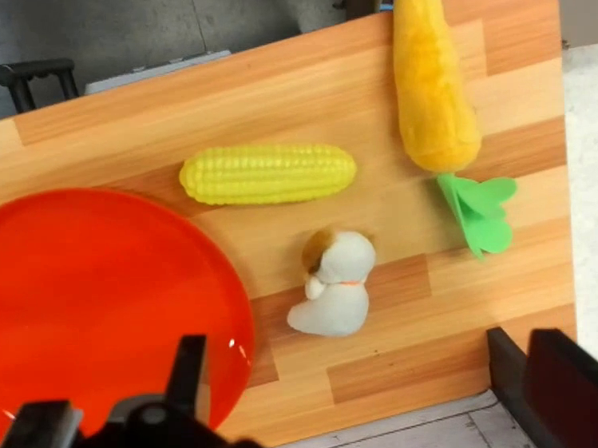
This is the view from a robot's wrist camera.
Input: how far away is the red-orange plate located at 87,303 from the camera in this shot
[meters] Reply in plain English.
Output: In this image, the depth of the red-orange plate located at 87,303 is roughly 0.349 meters.
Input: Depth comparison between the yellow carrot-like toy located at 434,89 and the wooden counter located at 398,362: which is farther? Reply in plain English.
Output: Between the yellow carrot-like toy located at 434,89 and the wooden counter located at 398,362, the more distant from the lens is the wooden counter.
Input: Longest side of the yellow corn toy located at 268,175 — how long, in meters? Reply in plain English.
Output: The longest side of the yellow corn toy located at 268,175 is approximately 0.094 meters.
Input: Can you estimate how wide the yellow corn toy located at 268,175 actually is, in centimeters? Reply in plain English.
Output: The yellow corn toy located at 268,175 measures 3.0 centimeters across.
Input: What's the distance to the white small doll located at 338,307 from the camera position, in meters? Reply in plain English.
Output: The white small doll located at 338,307 has a depth from the camera of 0.328 meters.
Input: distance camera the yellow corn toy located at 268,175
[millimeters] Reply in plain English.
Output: From the viewpoint of this photo, the yellow corn toy located at 268,175 is 301 millimeters away.
